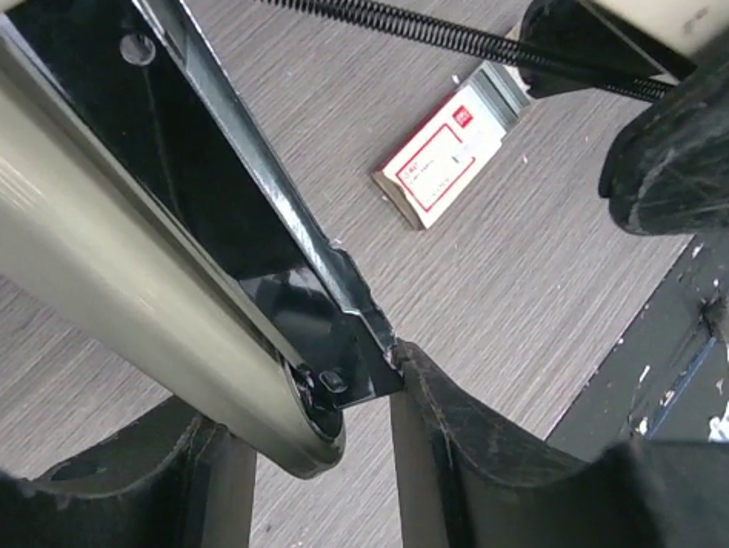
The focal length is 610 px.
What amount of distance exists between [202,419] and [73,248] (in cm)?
3.8

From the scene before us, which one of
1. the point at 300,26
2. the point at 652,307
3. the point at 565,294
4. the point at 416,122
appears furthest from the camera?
the point at 652,307

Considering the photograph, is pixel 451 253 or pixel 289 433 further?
pixel 451 253

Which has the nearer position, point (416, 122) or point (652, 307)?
point (416, 122)

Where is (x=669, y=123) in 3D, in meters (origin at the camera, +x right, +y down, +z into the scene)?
(0.032, -0.016, 0.064)

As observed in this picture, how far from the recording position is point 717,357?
1.380 ft

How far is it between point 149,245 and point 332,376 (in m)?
0.047

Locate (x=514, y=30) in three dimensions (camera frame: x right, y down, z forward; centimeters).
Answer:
(8.4, -13.7, 34.3)

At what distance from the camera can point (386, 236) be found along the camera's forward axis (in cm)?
31.7

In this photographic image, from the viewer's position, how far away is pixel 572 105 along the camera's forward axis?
1.219 feet

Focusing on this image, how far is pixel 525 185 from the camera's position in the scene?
0.356 meters

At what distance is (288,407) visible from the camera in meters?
0.102

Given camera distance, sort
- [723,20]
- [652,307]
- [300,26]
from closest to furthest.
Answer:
1. [723,20]
2. [300,26]
3. [652,307]

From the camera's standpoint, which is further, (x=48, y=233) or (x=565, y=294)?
(x=565, y=294)

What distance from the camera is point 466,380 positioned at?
33.8 centimetres

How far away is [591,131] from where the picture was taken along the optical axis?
37.7 cm

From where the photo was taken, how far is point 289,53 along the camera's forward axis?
0.970 ft

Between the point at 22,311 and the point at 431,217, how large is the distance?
0.196 m

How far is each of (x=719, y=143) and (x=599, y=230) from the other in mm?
335

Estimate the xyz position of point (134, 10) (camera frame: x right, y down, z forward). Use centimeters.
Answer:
(-2.6, -3.0, 6.7)

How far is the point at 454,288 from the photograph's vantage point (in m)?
0.335

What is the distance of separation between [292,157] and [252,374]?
21.6cm

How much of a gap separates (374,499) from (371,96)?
0.210 m
